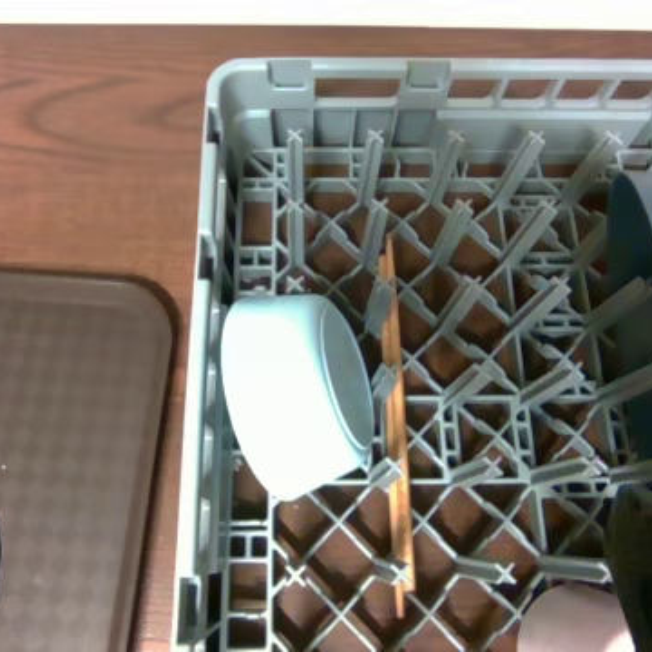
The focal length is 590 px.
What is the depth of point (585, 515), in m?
0.375
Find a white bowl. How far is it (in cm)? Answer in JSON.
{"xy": [299, 399], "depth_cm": 29.3}
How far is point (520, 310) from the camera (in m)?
0.404
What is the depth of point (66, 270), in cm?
45.0
